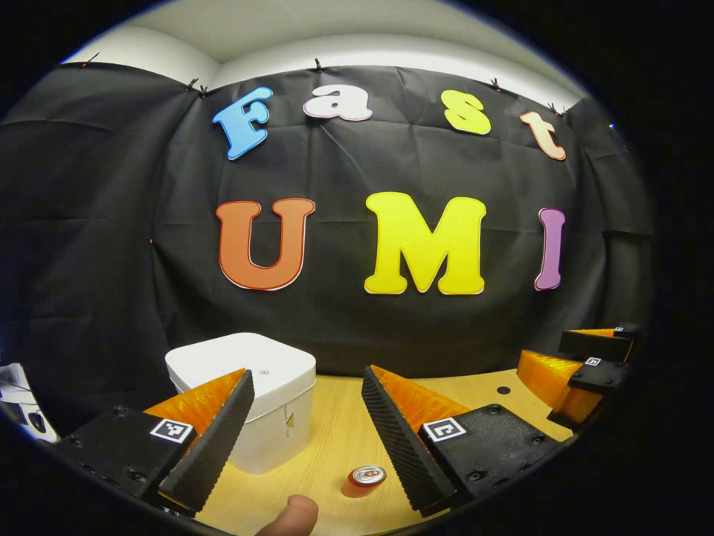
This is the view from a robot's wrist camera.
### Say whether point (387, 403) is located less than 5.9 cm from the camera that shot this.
no

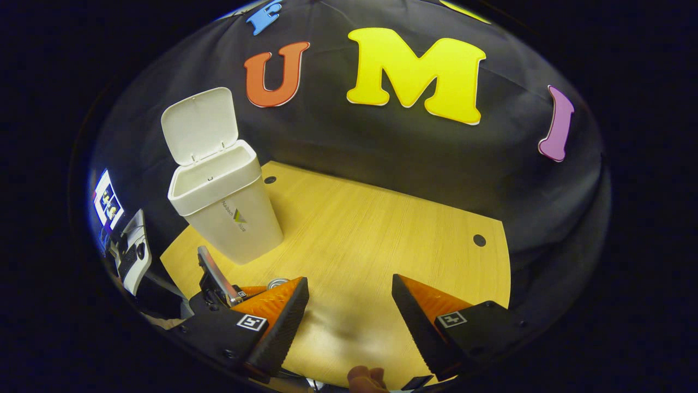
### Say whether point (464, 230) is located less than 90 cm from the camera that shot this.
yes

